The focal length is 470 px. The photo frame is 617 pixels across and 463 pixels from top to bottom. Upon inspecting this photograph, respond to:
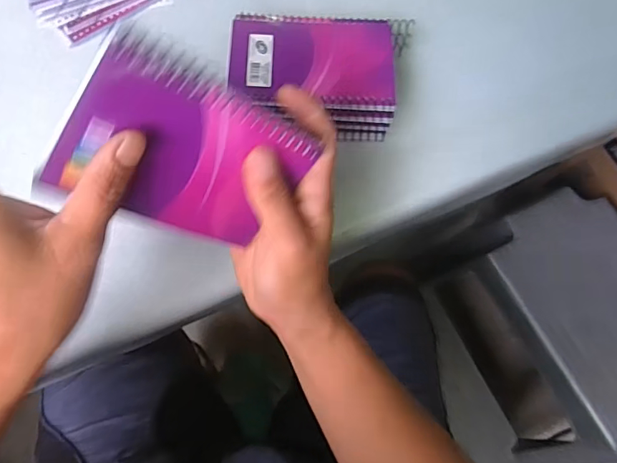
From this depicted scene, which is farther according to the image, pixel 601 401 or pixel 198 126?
pixel 601 401

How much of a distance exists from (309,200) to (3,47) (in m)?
0.337

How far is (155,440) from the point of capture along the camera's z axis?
435 mm

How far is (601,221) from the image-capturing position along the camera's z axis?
0.812m

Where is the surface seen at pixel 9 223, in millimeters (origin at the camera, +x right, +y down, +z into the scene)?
(-123, -4, 179)

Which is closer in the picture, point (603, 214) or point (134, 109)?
point (134, 109)

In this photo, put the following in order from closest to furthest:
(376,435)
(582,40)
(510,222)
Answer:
(376,435), (582,40), (510,222)

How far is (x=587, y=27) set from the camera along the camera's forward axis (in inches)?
19.66

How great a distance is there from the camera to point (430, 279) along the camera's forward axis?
101.1cm

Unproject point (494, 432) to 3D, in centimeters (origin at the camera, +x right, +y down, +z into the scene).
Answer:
(32.7, 35.6, 95.3)

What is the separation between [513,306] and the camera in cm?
81.5

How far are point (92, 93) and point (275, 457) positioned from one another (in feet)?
1.158

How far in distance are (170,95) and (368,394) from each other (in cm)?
20.2

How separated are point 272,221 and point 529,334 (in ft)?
2.232

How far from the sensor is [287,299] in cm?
26.8

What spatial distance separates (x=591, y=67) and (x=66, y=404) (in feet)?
2.037

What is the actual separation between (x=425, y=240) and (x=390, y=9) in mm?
617

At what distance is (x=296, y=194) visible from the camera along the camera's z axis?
27.2 cm

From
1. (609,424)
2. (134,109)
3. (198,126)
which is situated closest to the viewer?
(134,109)

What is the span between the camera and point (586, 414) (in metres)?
0.772

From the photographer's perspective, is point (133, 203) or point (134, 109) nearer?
point (134, 109)

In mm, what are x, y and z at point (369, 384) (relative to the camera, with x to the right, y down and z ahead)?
(33, 87, 293)

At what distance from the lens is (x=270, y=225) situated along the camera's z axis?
0.257m
